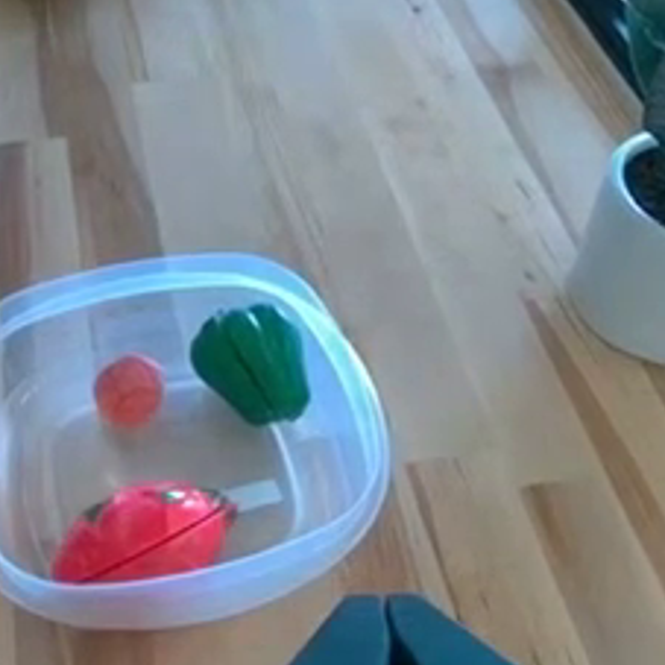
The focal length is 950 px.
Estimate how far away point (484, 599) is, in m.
0.398
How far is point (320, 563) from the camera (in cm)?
38.2
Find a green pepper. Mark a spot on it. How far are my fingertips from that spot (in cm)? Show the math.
Where the fingertips would meet: pixel (385, 635), depth ≈ 10.9 cm
Green pepper: pixel (247, 341), depth ≈ 41.8 cm
Forward = object depth - fingertip depth = 41.8 - 10.9 = 30.9 cm
Right of the fingertips ≈ -3.1 cm
Down from the fingertips ≈ -7.7 cm
Total distance = √(forward² + right² + down²) = √(30.9² + (-3.1)² + (-7.7)²) = 32.0 cm
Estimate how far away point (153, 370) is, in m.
0.444
